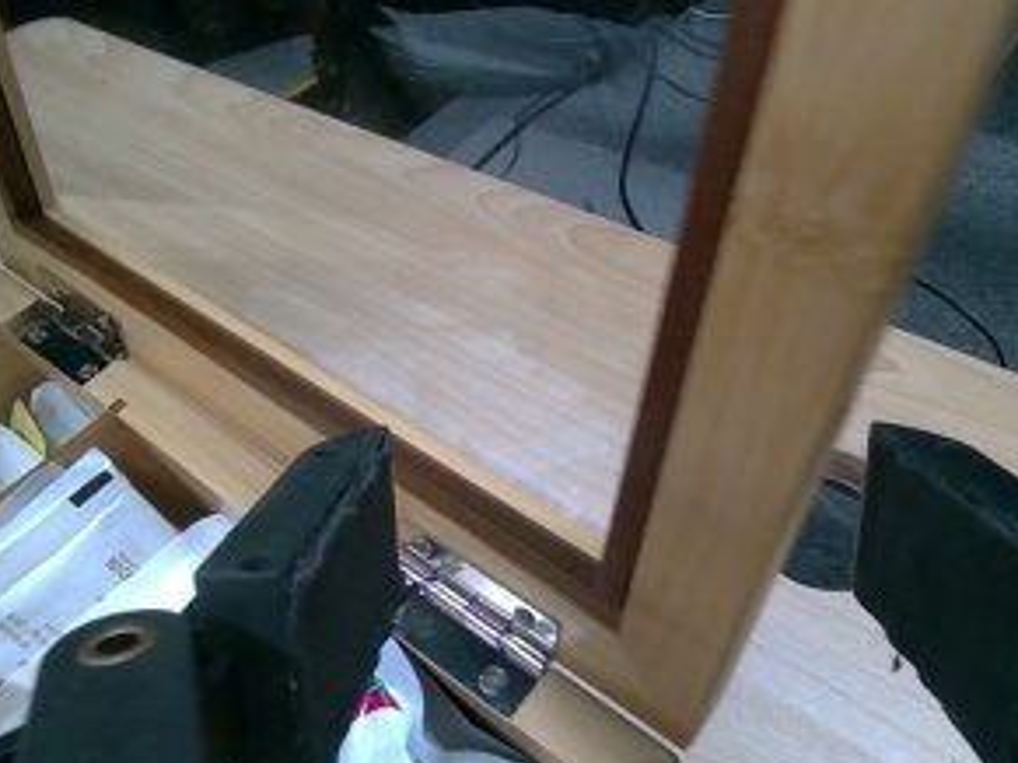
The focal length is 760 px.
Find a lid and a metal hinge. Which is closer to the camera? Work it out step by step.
Lid: pixel (606, 376), depth ≈ 27.2 cm
Metal hinge: pixel (477, 631), depth ≈ 14.3 cm
Depths: 14.3 < 27.2
Closer to the camera: metal hinge
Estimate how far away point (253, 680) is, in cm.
6.7
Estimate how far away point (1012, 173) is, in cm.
132.9
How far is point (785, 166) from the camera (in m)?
0.074
